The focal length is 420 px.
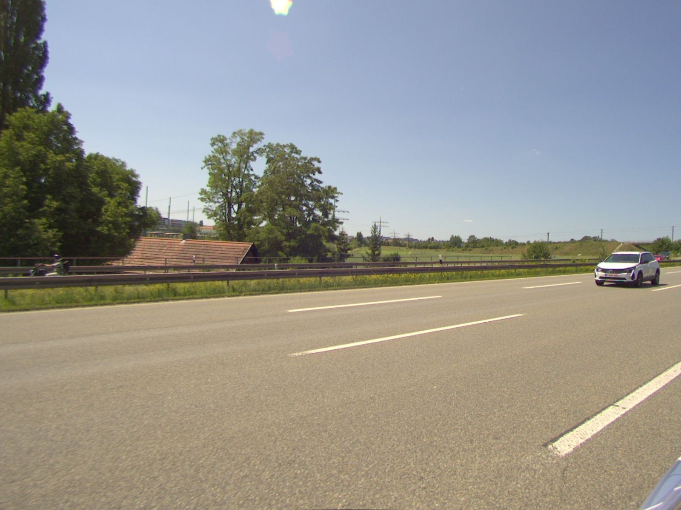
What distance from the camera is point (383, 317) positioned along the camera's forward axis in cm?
956

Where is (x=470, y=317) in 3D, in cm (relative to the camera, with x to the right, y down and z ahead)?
(296, 138, 955)

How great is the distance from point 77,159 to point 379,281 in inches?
1072

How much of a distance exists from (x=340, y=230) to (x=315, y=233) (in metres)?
9.88

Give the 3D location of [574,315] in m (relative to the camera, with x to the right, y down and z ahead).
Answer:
(5.51, 1.38, 9.79)

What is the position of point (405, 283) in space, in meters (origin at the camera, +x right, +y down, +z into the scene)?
(2.99, 1.25, 19.22)

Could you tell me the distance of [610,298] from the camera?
45.1 ft

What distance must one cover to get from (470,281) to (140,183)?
3887 centimetres

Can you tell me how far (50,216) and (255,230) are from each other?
1418 centimetres

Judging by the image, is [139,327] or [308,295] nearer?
[139,327]

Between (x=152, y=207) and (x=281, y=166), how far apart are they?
18255 mm

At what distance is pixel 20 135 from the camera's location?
29933 mm

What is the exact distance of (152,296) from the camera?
12719 mm

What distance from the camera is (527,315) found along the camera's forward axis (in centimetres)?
980

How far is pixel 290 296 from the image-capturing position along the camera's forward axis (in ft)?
45.7

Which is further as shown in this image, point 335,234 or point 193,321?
point 335,234

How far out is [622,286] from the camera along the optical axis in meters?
18.6

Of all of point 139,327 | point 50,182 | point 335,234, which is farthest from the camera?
point 335,234

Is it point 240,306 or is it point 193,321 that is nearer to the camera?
point 193,321

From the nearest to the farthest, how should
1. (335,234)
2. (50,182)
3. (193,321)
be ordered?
(193,321), (50,182), (335,234)

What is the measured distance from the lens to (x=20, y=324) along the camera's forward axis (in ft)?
28.2

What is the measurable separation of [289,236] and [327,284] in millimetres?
20659

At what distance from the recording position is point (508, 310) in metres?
10.8
